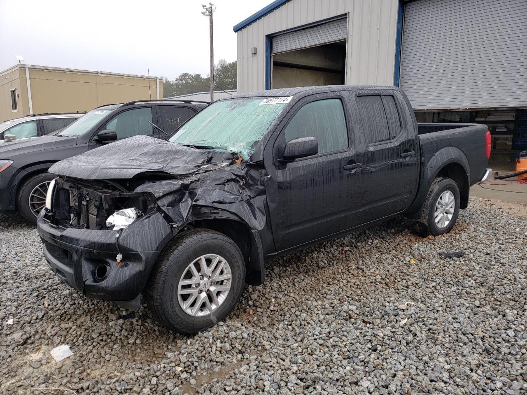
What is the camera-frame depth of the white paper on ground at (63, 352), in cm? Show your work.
Edges: (52, 356), (69, 348)
Physical size across the line of sight ≈ 14.2 cm
Size in the image = √((69 − 52)² + (356 − 348)²) = 19 px
Focal length ≈ 390 px
Depth = focal length × physical size ÷ size in the image = 390 × 14.2 ÷ 19 = 291.5 cm
